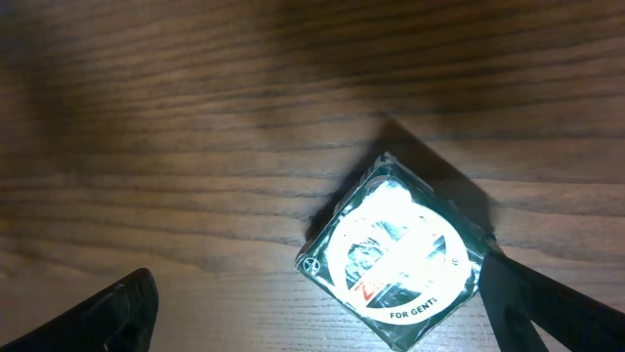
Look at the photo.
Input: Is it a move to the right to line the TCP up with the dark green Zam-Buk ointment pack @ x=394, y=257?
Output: Yes
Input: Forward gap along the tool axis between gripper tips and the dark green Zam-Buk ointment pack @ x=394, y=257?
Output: 0.031 m
